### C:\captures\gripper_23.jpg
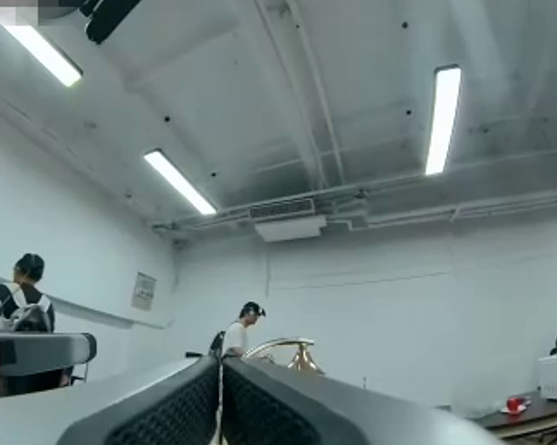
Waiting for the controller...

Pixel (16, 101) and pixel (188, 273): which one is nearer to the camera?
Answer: Pixel (16, 101).
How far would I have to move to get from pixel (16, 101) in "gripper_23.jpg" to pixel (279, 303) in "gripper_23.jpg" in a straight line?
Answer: 4.19 m.
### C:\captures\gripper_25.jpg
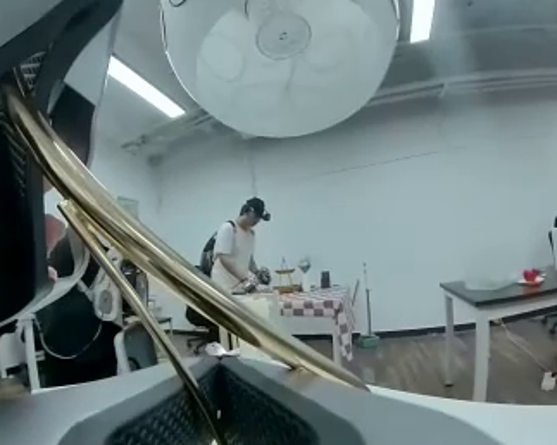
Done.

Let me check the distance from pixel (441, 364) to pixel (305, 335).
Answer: 1.70 m.
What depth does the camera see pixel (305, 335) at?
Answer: 3.33 m.
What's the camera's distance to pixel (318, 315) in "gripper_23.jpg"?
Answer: 3.46 m.
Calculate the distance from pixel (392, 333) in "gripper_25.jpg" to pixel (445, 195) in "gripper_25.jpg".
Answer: 1.75 m.
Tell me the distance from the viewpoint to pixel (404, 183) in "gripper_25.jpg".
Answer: 3.15 m.
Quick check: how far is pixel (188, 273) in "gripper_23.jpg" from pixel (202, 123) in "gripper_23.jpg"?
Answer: 2.67 m.
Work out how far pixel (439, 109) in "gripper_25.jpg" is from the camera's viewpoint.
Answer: 3.07 m.
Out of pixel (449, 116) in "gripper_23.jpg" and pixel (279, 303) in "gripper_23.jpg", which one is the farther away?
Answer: Pixel (279, 303) in "gripper_23.jpg".
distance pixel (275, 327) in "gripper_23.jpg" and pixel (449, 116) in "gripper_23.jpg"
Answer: 3.14 m.
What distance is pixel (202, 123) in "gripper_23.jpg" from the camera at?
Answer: 2.68 m.
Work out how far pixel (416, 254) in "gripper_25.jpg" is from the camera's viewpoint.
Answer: 3.07 m.
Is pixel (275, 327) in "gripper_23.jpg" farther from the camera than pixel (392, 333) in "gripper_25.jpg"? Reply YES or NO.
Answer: YES.
